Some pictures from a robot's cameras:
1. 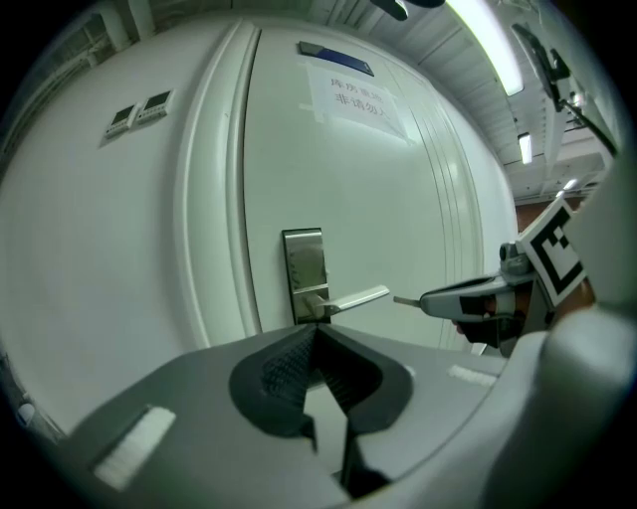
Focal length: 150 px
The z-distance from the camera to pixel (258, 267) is 9 in.
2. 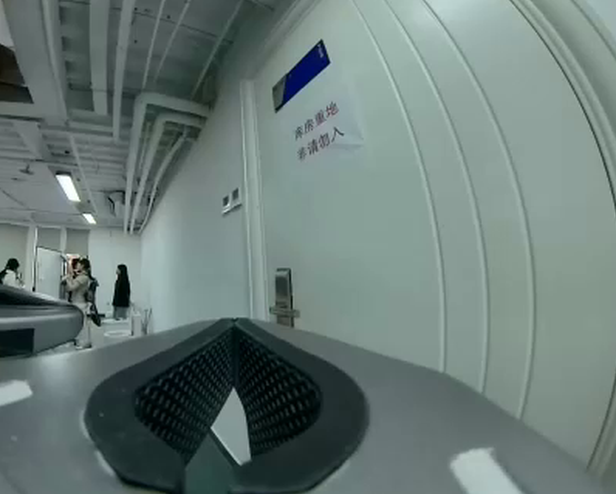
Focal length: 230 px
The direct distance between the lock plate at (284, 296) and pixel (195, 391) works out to 28 in.
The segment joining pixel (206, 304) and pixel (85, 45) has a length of 72 in.
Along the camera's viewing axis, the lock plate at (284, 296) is 30 in out.
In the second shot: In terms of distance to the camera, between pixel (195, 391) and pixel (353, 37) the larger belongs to pixel (353, 37).
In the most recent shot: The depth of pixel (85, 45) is 26 in.
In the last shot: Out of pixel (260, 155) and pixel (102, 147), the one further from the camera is pixel (102, 147).
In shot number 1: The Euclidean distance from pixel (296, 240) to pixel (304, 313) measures 5 in.
